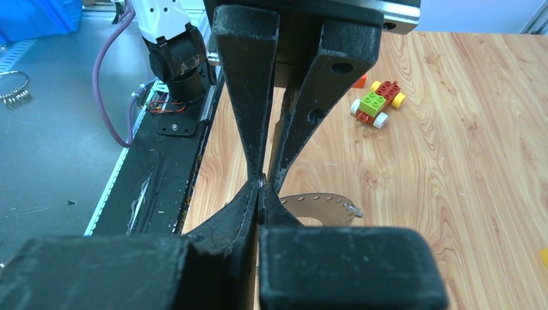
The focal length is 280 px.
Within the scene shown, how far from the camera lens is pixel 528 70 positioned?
1.851ft

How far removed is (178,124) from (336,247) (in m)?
0.501

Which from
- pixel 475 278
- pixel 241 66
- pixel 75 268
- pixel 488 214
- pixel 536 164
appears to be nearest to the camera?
pixel 75 268

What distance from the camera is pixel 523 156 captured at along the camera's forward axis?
1.480 feet

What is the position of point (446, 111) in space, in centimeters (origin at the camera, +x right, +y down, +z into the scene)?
(32.4, -7.8, 51.0)

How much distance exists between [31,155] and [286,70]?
540 mm

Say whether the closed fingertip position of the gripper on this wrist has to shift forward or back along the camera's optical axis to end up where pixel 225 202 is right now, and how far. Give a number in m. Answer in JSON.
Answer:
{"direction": "forward", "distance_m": 0.271}

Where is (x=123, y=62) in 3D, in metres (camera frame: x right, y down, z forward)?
(-0.327, -0.201, 0.608)

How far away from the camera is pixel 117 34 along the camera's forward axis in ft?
1.283

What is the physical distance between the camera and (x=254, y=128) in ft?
0.442

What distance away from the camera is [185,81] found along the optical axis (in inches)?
19.04

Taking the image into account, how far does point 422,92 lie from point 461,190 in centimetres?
21.1

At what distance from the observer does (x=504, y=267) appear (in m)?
0.359

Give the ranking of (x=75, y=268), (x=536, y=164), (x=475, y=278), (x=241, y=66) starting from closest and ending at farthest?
(x=75, y=268) < (x=241, y=66) < (x=475, y=278) < (x=536, y=164)

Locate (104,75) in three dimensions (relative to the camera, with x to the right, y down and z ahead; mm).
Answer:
(-354, -165, 584)

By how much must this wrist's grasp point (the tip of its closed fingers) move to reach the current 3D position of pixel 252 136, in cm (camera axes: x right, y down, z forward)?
(-0.3, -2.6, -1.1)

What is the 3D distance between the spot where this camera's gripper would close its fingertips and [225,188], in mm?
293

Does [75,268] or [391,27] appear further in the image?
[391,27]

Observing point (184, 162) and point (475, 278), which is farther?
point (184, 162)

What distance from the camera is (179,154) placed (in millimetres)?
468

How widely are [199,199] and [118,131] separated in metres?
0.213

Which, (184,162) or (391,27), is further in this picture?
(184,162)

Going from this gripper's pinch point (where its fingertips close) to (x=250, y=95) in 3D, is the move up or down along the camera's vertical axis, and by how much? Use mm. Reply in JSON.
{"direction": "up", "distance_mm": 43}

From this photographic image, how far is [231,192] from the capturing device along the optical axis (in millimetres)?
430

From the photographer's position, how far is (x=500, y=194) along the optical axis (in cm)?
41.5

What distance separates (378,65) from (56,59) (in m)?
0.715

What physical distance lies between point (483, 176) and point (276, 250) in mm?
522
